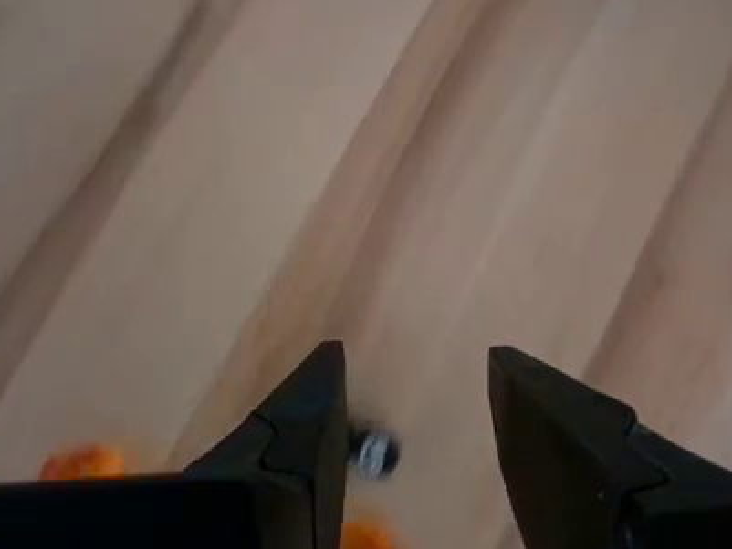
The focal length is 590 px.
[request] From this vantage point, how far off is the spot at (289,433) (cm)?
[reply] Close to 7.0 centimeters.
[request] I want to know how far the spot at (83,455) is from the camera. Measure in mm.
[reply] The camera is 147 millimeters from the spot at (83,455).
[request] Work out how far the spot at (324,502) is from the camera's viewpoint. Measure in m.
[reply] Around 0.078 meters.
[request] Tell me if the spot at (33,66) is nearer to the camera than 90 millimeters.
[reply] no
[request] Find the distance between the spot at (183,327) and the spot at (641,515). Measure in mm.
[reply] Roughly 122 millimeters.
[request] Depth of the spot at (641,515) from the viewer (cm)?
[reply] Its depth is about 5.6 centimeters.
